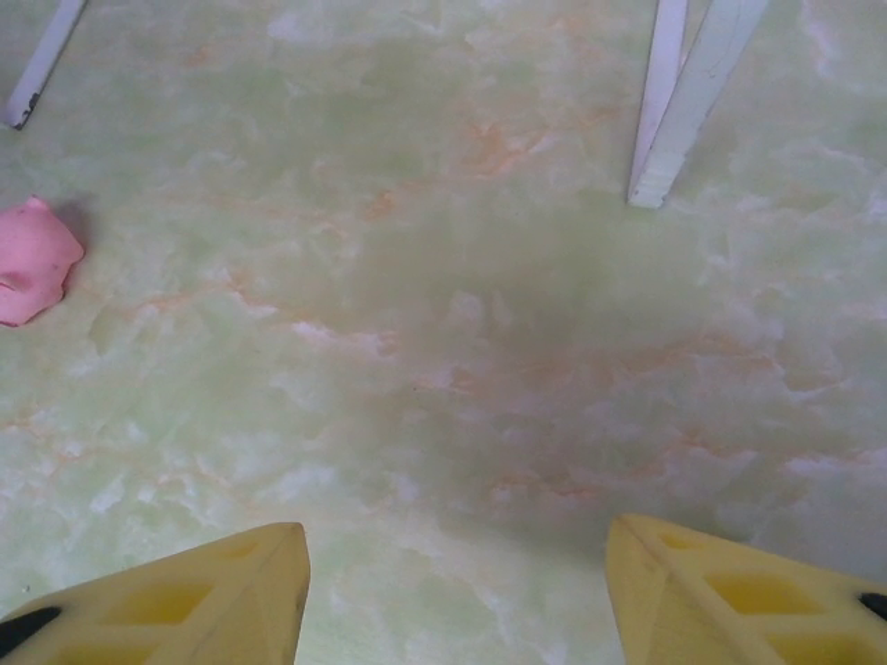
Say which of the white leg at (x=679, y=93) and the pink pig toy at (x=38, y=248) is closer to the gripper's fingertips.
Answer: the white leg
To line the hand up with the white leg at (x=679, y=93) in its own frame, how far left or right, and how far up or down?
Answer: 61 mm to the right / 70 mm up
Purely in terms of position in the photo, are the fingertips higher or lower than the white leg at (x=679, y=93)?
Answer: lower
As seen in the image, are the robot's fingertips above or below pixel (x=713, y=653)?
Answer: above
